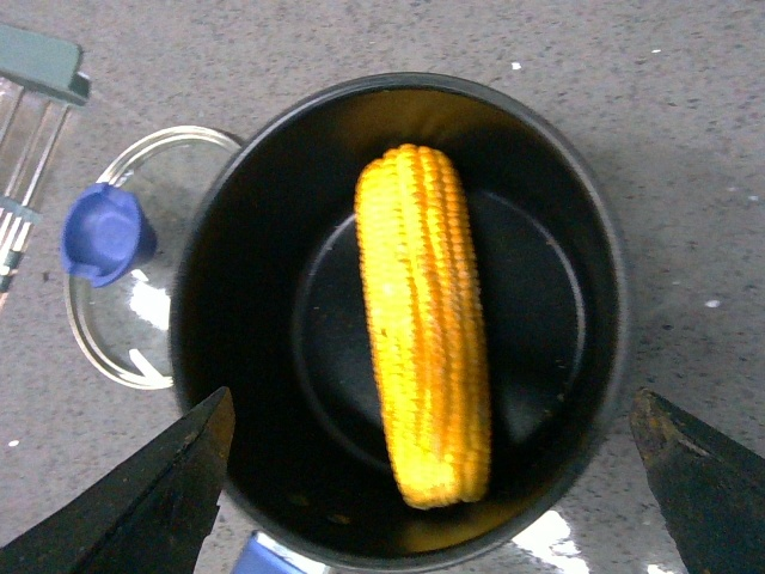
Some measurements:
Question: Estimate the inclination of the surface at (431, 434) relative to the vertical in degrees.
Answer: around 81 deg

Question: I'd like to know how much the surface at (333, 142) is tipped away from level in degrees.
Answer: around 86 deg

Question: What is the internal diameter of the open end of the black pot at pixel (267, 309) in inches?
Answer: around 6.6 inches

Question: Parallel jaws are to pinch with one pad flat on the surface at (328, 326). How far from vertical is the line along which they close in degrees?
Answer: around 1 deg

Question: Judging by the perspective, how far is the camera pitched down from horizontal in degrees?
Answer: around 67 deg

